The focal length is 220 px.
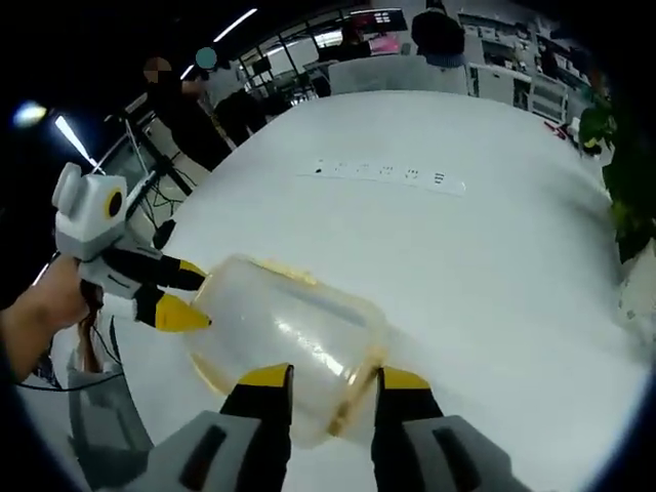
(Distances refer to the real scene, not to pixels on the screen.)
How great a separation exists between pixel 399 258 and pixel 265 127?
2.623ft

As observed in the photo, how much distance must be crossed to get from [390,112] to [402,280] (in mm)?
498

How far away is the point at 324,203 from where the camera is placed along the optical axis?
31.9 cm

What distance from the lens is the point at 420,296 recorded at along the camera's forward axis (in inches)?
7.80

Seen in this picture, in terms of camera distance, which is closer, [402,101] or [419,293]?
[419,293]

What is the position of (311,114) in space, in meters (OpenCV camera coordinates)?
(-0.067, -0.523, 0.638)

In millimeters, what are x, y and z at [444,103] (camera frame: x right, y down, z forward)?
(337, -466, 441)

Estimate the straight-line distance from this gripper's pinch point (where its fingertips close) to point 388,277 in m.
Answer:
0.113

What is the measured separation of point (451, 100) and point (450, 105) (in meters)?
0.055

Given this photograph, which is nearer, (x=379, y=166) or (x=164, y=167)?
(x=379, y=166)

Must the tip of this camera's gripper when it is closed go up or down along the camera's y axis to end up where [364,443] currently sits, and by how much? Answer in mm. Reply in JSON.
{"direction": "down", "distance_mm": 105}

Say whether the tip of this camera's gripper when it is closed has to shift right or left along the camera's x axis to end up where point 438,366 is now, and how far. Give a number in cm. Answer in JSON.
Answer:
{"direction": "right", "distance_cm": 8.4}

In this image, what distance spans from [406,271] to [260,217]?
0.255 meters

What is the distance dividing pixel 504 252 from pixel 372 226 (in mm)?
168

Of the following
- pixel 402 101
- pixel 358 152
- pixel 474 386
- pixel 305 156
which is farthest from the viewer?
pixel 402 101

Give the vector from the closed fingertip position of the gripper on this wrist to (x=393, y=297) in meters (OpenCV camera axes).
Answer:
(0.052, -0.019, 0.080)

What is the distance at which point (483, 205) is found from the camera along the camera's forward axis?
22.7 cm

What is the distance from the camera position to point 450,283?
0.193 m

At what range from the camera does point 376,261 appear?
0.772 feet

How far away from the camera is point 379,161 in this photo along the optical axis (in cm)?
33.9

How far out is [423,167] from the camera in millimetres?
298

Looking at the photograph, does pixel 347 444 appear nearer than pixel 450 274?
Yes

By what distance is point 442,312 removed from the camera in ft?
0.598

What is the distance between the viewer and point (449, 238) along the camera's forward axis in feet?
0.722

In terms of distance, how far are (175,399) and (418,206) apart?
0.444m

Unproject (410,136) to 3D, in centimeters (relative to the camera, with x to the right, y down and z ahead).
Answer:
(16.3, -25.1, 36.2)

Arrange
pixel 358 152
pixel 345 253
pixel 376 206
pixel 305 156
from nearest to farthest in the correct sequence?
pixel 345 253, pixel 376 206, pixel 358 152, pixel 305 156
